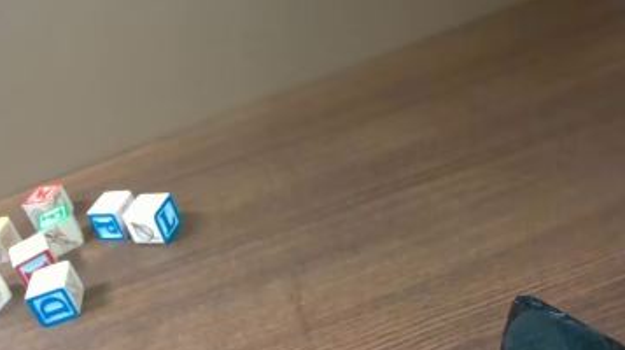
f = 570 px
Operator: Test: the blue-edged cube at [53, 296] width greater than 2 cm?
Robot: Yes.
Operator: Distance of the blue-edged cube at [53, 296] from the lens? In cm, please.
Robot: 40
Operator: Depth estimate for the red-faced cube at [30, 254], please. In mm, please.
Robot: 450
